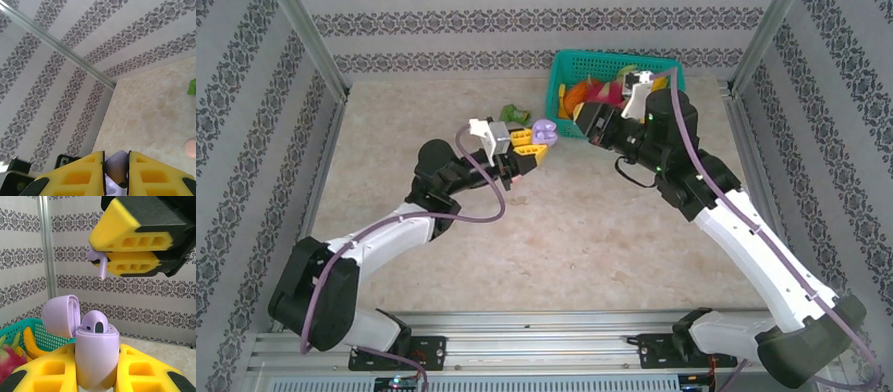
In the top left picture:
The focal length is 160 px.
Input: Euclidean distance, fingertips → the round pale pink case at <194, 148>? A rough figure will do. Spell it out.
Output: three hundred ninety-one millimetres
